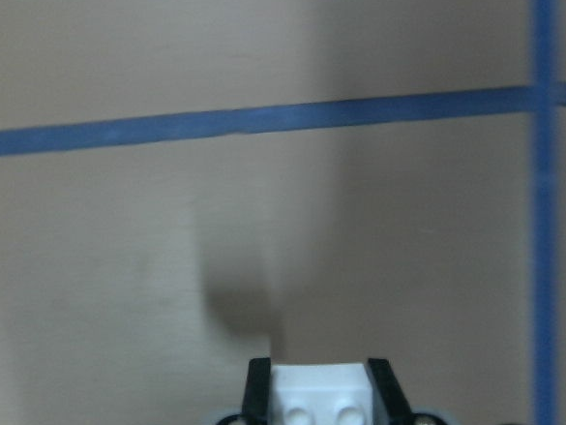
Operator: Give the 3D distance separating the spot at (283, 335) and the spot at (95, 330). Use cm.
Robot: 9
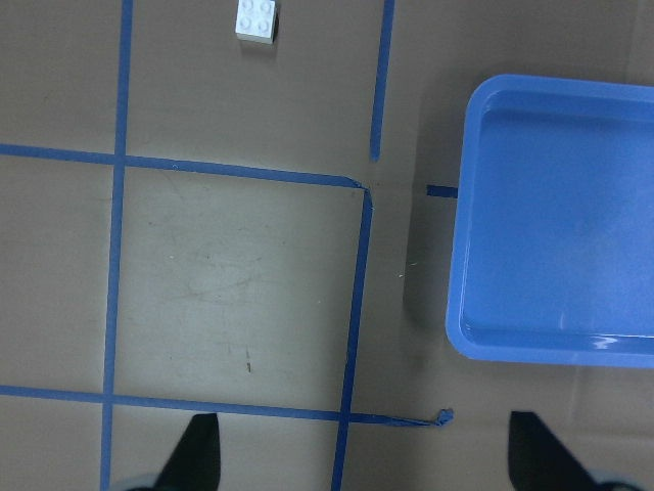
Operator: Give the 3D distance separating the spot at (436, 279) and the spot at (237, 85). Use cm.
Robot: 27
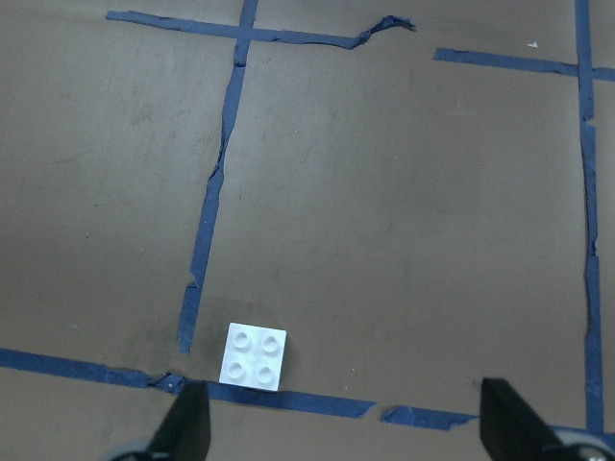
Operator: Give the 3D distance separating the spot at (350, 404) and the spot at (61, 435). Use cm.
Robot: 16
